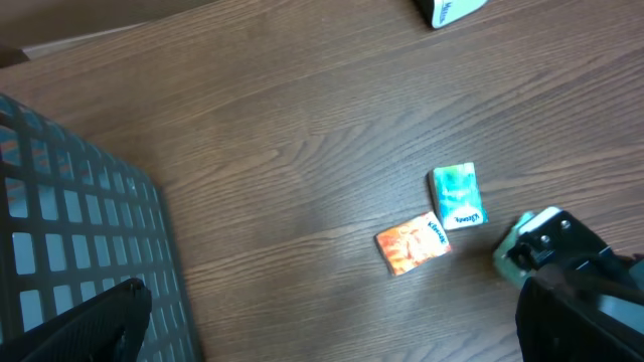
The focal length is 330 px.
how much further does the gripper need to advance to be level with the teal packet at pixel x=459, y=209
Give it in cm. Approx. 25.4 cm
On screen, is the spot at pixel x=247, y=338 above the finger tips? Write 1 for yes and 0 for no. 0
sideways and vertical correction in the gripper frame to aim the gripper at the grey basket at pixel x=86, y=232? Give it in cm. Left: 18.5 cm and down: 7.5 cm
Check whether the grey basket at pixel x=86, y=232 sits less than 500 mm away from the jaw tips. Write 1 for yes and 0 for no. 1
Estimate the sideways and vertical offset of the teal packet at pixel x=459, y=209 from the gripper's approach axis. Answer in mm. Right: 158 mm and down: 123 mm
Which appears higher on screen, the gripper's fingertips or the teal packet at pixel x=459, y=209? The teal packet at pixel x=459, y=209
